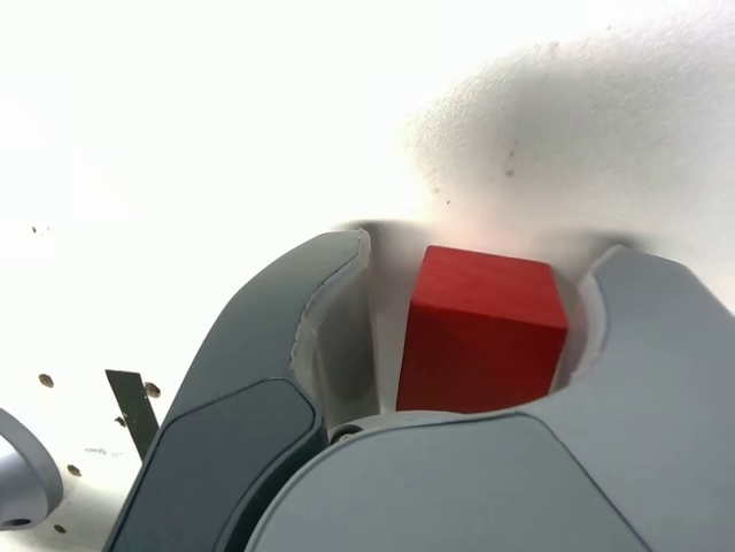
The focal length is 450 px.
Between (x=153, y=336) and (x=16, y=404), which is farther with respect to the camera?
(x=16, y=404)

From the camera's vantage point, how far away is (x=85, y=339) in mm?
208

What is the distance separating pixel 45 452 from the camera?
0.835 feet

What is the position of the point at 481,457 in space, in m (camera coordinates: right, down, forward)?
(0.015, 0.022, 0.056)

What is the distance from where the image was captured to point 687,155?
120 mm

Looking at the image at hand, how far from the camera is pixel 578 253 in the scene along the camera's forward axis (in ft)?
0.454

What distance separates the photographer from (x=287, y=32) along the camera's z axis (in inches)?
5.14

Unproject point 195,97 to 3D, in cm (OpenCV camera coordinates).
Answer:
(-5.5, -5.8, 14.5)

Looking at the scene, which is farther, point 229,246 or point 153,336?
point 153,336

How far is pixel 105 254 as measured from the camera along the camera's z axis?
18.3 centimetres

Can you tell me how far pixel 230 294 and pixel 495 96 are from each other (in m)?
0.118

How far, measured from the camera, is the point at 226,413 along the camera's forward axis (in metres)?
0.071

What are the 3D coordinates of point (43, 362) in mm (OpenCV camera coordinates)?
(-161, 43, 222)

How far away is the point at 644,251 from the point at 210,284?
0.151 m

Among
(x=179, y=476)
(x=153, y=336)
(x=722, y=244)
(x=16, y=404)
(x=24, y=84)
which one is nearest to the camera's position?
(x=179, y=476)

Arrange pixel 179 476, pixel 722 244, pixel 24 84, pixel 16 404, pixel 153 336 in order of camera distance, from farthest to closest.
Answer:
pixel 16 404, pixel 153 336, pixel 24 84, pixel 722 244, pixel 179 476

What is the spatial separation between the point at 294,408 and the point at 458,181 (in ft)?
0.303

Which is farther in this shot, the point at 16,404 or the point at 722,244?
the point at 16,404

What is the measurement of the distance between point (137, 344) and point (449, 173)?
0.156m

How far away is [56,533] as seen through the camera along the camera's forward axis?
0.296 metres

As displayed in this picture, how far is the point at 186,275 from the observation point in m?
0.178

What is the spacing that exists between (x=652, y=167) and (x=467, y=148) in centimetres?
5.1

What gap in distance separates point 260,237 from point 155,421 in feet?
0.405
